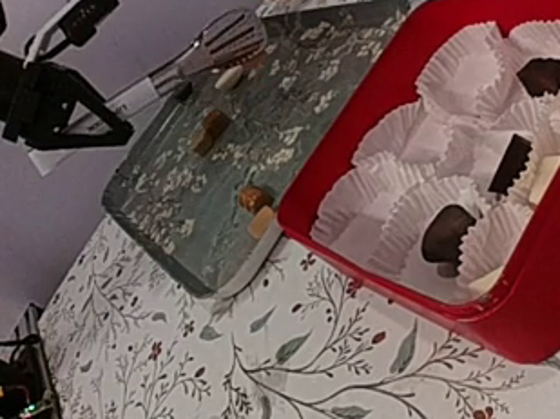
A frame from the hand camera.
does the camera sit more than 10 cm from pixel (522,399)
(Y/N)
Y

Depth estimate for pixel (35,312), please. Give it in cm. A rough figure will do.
84 cm

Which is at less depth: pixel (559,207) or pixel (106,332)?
Pixel (559,207)

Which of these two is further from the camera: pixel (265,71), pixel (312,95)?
Pixel (265,71)

